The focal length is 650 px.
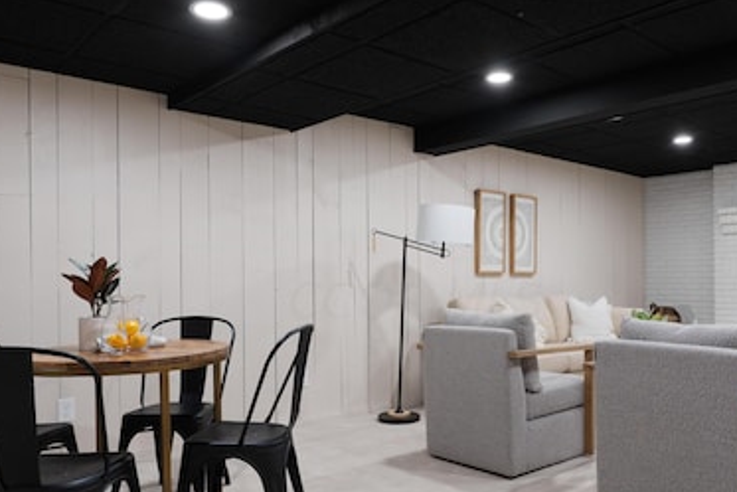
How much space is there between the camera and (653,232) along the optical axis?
785cm

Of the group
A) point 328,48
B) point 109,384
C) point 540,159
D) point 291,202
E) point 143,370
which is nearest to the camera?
point 143,370

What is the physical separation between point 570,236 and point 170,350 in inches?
201

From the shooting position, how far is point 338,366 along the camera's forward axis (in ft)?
16.6

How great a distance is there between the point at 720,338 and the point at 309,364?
301cm

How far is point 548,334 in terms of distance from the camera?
19.6 feet

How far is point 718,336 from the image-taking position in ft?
8.48

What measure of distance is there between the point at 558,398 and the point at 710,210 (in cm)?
481

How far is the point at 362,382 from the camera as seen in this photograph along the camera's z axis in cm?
519

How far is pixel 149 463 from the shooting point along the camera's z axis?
397cm

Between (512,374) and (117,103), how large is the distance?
2.89 m

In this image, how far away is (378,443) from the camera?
166 inches

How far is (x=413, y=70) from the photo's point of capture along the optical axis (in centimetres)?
385

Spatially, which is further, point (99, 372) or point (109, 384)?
point (109, 384)

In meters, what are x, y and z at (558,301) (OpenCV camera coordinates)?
(1.84, 0.54, 6.17)

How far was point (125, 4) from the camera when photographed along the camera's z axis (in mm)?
3095

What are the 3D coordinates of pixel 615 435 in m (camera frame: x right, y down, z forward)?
(1.11, 0.85, 2.80)

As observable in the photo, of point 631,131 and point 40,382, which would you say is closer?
point 40,382

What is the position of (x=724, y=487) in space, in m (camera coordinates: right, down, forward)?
(1.41, 0.95, 2.42)

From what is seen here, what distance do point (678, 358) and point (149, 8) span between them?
2.78m

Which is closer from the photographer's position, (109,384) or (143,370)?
(143,370)

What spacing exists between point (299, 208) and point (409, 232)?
1.08 m

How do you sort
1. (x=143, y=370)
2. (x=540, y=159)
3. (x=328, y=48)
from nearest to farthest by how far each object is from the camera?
(x=143, y=370), (x=328, y=48), (x=540, y=159)
